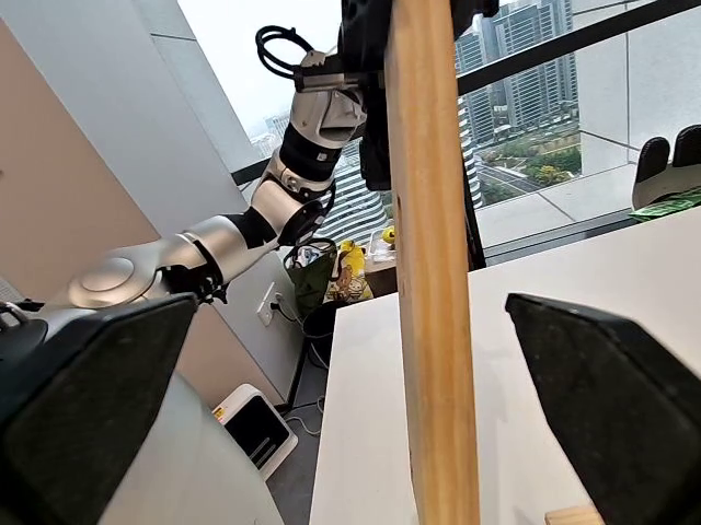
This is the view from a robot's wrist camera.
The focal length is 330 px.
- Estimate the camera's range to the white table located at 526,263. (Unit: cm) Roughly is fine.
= 61
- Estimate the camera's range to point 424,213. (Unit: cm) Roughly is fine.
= 11
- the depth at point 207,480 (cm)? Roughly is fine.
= 25
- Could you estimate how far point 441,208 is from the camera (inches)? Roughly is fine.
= 4
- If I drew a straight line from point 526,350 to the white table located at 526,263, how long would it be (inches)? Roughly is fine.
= 23
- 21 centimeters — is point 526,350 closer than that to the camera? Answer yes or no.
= yes
